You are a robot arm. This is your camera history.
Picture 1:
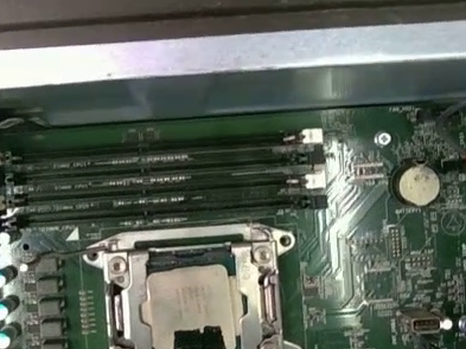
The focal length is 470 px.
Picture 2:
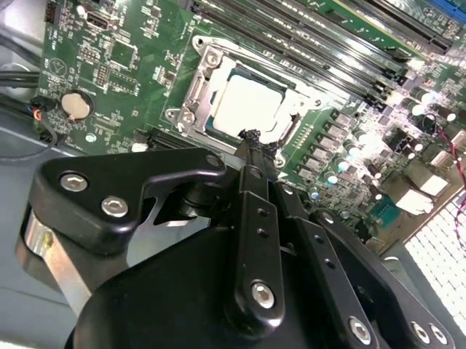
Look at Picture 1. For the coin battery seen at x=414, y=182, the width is 2 cm.
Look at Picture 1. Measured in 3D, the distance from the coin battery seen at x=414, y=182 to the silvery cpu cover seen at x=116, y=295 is 15 cm.
